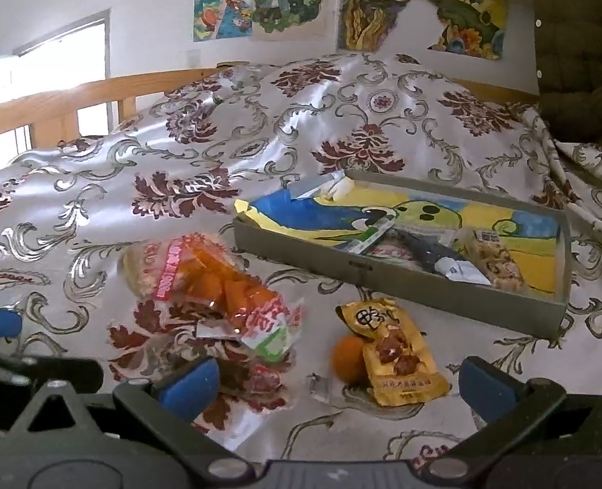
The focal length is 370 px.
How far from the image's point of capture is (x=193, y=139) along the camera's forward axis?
703 millimetres

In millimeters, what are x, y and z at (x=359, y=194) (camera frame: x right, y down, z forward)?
(86, -76, 556)

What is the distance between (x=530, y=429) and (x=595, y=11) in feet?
2.908

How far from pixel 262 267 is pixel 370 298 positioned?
114 millimetres

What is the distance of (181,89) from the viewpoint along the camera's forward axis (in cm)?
89.7

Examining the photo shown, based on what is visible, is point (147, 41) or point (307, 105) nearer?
point (307, 105)

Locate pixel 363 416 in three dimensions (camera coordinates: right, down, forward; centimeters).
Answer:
(3.7, 10.6, 21.2)

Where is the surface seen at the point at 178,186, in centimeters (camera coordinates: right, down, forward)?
(-17.8, -8.5, 52.2)

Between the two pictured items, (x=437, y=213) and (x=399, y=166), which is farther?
(x=399, y=166)

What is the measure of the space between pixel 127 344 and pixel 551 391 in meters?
0.278

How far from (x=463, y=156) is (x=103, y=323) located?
599mm

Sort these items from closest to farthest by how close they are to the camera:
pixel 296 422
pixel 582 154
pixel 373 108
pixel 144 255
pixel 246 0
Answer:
1. pixel 296 422
2. pixel 144 255
3. pixel 582 154
4. pixel 373 108
5. pixel 246 0

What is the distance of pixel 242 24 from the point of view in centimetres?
115.4

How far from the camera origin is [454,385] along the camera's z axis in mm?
234

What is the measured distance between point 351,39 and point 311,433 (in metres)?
1.176

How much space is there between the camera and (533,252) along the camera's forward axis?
377 millimetres

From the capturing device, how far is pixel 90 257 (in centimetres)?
34.3

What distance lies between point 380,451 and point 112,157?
529 millimetres

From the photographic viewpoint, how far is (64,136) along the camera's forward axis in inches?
24.30

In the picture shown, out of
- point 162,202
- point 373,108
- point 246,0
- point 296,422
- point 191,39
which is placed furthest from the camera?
point 191,39

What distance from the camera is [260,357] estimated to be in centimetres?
26.7

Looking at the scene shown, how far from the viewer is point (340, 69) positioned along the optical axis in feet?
2.562

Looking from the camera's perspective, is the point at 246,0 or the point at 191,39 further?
the point at 191,39
